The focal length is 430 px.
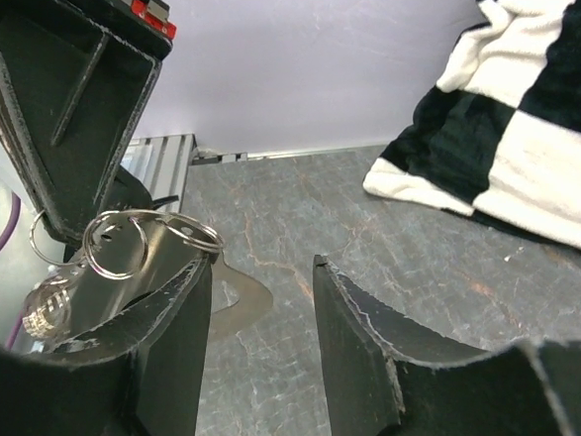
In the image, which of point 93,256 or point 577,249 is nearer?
point 93,256

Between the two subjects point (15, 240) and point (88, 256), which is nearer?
point (88, 256)

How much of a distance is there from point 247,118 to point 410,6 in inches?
11.26

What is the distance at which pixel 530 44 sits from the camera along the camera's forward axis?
44.5cm

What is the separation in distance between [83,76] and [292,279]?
13.60 inches

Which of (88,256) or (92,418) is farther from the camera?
(88,256)

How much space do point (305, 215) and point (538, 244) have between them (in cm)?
26.7

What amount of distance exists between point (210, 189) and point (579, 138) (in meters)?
0.427

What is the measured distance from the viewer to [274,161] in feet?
2.089

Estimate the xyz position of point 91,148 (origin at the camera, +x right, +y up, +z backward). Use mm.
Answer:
(-77, 27, -160)

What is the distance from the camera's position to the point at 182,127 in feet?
2.293

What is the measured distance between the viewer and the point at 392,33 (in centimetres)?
62.0

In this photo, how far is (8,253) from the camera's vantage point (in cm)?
51.6

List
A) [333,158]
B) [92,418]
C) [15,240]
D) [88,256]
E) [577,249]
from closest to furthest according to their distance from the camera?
[92,418], [88,256], [577,249], [15,240], [333,158]

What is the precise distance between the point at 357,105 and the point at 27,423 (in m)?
0.697

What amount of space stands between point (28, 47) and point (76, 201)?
60mm

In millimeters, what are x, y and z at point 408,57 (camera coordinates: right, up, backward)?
(174, 239, -646)

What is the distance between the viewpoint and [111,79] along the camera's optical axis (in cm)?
17.0

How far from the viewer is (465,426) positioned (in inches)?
1.62

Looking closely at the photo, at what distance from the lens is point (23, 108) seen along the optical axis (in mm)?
147

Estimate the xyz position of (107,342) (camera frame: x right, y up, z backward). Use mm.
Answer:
(-33, -22, -74)

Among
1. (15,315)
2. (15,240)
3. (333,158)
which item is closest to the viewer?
(15,315)

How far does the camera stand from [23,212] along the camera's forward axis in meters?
0.572
